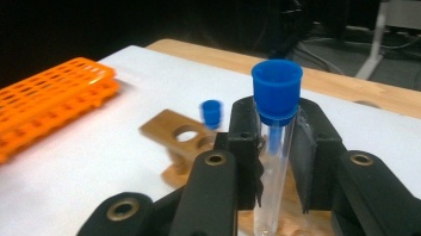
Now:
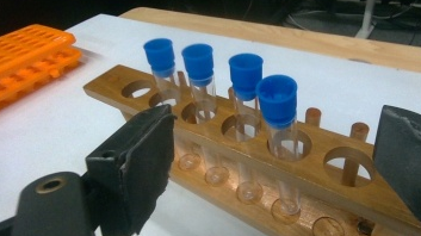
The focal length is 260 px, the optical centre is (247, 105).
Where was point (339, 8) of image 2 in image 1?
[348, 37]
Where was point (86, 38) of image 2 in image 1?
[121, 69]
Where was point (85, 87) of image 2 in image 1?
[140, 128]
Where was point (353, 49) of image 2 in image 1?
[361, 91]
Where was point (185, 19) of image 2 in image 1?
[208, 53]
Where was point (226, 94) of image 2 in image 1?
hidden
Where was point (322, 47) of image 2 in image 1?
[333, 87]
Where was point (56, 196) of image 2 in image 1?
on the gripper
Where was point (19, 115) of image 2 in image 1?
[67, 140]
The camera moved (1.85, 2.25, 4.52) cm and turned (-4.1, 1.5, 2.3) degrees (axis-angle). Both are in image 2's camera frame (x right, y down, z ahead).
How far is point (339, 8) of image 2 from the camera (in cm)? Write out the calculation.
In image 1: (348, 37)
Lens distortion: small
Without the rotation = (348, 37) rotated by (4.1, -1.5, -2.3) degrees = (339, 14)
Disparity in y = 14 - 8 = 6 px, too small to triangulate
Estimated depth ~ 196.7 cm
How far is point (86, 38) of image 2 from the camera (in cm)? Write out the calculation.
In image 1: (121, 69)
Lens distortion: small
Without the rotation = (121, 69) rotated by (4.1, -1.5, -2.3) degrees = (109, 55)
Disparity in x = 109 - 86 = 23 px
Pixels from centre = 109 - 247 = -138 px
Depth = (focal length * move right - pixels from centre * move ahead) / disparity = (260 * 1.85 - (-138) * 4.52) / 23 = (481 - (-623.76)) / 23 = 1104.76 / 23 = 48.0 cm
